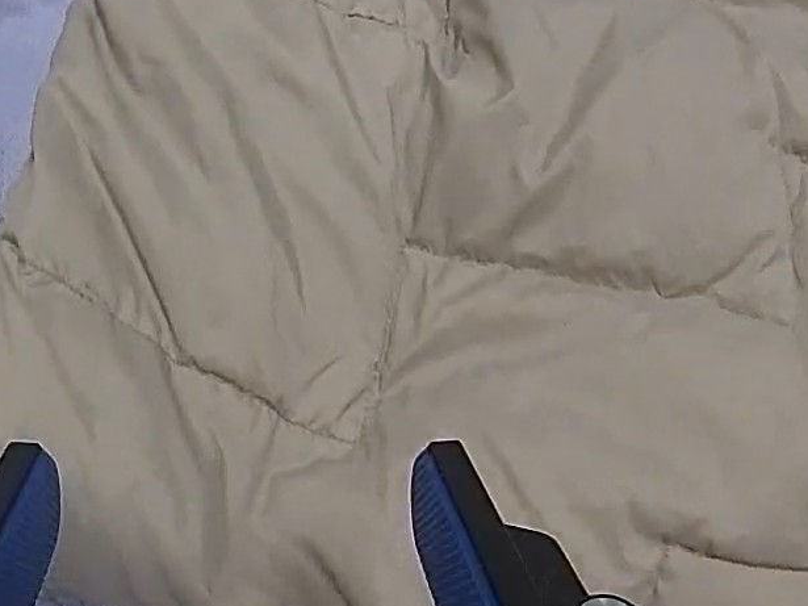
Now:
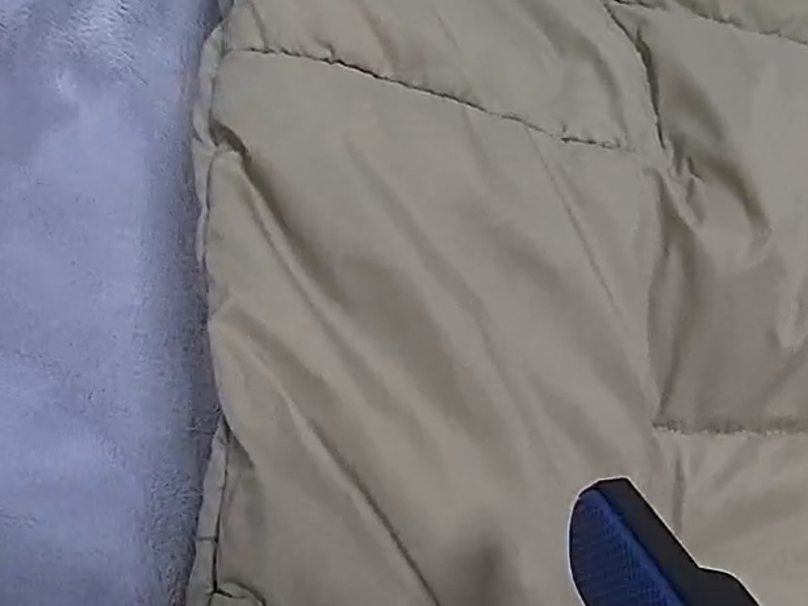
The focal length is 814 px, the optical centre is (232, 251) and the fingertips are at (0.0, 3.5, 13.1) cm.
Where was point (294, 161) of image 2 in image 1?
out of view
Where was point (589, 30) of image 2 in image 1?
out of view
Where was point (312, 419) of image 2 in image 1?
[89, 146]
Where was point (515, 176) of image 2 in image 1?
[292, 28]
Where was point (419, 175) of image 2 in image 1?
[210, 15]
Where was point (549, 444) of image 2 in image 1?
[283, 208]
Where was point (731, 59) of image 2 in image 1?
out of view
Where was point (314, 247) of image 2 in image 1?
[122, 50]
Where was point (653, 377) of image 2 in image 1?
[401, 194]
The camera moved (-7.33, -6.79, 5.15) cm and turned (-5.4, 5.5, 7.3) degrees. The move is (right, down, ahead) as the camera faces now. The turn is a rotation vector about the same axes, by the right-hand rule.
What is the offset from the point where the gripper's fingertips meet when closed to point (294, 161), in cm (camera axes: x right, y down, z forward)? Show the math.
In image 1: out of view, so can't triangulate
Depth ≈ 16.0 cm
Right of the camera = (x - centre x) · depth / focal length = (294 - 232) · 16.0 / 814 = 1.2 cm
Down from the camera = (y - centre y) · depth / focal length = (161 - 251) · 16.0 / 814 = -1.8 cm
Offset = (right, down, depth) - fingertips = (1.2, -1.8, 16.0) - (0.0, 3.5, 13.1) = (1.2, -5.3, 2.9) cm
If I closed now, would that point be between the fingertips? no
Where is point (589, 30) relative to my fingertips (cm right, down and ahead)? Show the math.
In image 1: out of view, so can't triangulate
Depth ≈ 17.9 cm
Right of the camera ≈ 8.7 cm
Down from the camera ≈ -5.3 cm
Offset = (right, down, depth) - fingertips = (8.7, -5.3, 17.9) - (0.0, 3.5, 13.1) = (8.7, -8.8, 4.8) cm
If I closed now, would that point be between the fingertips? no
